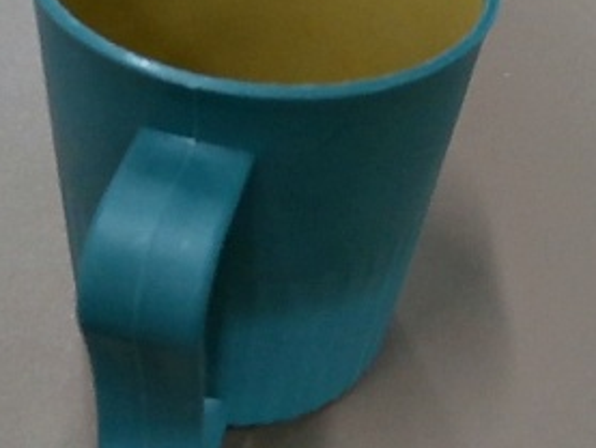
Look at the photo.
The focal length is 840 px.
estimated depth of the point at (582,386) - 20.0cm
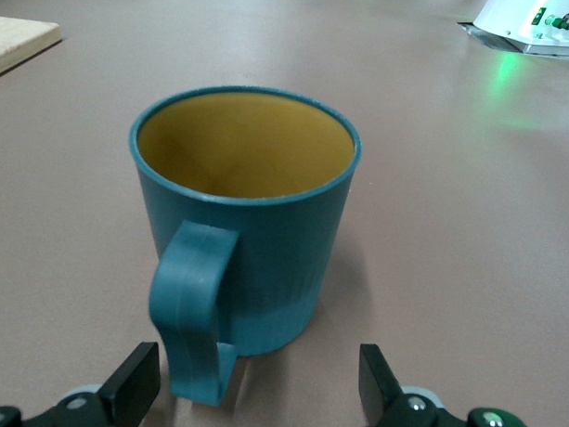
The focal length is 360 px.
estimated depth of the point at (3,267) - 18.5cm
